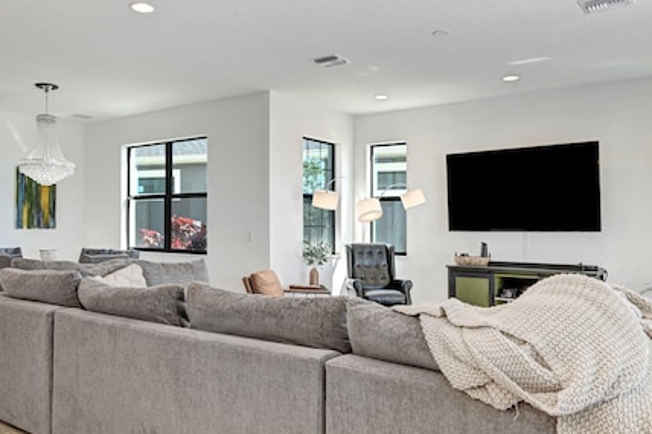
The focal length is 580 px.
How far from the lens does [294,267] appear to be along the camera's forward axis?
21.3 feet

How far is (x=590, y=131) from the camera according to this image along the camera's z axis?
6.02 metres

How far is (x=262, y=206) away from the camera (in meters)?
6.19

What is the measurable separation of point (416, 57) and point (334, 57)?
0.69 m

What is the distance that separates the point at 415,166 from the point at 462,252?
1.18 m

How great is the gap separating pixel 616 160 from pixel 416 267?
2.42 m

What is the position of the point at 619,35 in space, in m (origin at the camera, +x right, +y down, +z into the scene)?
(2.19, -1.35, 4.46)

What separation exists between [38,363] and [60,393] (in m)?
0.24

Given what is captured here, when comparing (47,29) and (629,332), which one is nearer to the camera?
(629,332)

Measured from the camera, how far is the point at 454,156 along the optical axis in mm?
6727

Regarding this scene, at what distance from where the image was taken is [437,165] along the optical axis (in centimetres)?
694

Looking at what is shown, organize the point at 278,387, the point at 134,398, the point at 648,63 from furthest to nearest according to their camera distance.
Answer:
the point at 648,63
the point at 134,398
the point at 278,387

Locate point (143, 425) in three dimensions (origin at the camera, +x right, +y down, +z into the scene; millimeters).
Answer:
(-764, 876, 2389)

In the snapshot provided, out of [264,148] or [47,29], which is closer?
[47,29]

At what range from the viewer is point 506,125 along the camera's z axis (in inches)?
256

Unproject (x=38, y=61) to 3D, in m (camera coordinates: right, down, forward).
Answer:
(-2.49, -1.35, 4.96)

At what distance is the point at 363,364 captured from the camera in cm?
186

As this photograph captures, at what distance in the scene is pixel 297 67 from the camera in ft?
17.3

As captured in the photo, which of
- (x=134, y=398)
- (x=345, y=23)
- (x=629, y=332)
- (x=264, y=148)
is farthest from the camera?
(x=264, y=148)

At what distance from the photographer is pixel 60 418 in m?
2.78

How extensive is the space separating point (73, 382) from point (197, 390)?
2.87ft

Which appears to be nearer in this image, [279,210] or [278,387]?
[278,387]

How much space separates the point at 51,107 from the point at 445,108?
15.5 ft
